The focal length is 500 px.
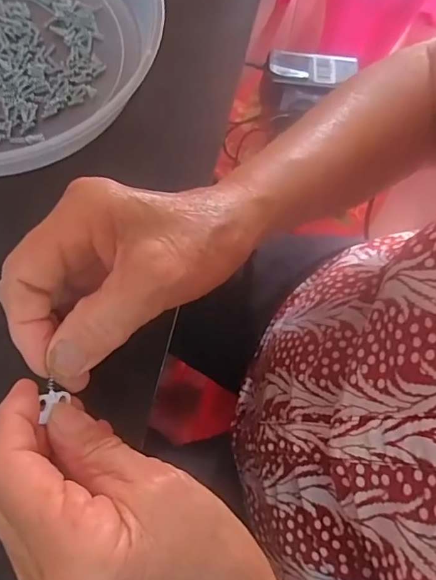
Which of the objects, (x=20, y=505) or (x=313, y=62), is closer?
(x=20, y=505)

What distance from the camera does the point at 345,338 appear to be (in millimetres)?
332

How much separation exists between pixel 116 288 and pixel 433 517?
170mm

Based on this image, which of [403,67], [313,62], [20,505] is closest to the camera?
[20,505]

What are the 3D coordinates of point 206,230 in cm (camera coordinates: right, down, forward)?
(-0.6, -2.4, 21.1)

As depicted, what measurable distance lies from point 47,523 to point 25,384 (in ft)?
0.209

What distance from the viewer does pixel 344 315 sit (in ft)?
1.119

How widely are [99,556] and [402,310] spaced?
18.8 cm

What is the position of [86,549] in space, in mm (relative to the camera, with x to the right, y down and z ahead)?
(-39, 77, 140)

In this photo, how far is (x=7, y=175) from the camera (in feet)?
1.028

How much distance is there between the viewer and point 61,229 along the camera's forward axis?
0.191 meters

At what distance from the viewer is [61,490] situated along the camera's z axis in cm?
15.3

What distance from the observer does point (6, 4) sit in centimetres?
36.5

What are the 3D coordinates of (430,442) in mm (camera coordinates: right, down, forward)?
(94, 69, 230)

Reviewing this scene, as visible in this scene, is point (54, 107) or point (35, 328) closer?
point (35, 328)

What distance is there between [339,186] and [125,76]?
0.173m

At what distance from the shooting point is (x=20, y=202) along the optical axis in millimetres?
314

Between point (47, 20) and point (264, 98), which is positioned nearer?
point (47, 20)

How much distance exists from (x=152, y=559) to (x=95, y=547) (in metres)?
0.020

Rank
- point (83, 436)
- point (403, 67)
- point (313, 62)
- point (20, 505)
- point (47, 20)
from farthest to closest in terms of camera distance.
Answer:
point (313, 62) > point (47, 20) > point (403, 67) > point (83, 436) > point (20, 505)

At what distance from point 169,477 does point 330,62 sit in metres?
0.706

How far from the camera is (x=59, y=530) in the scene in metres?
0.142

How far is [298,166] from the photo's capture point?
0.258m
